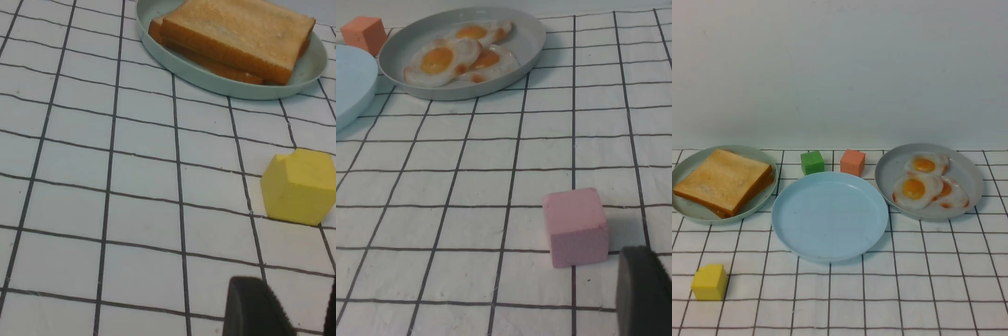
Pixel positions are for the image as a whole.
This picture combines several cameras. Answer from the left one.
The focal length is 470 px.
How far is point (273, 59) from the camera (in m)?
0.397
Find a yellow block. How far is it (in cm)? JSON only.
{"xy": [301, 188], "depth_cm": 28.9}
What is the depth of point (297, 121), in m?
0.399
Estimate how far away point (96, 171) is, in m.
0.310
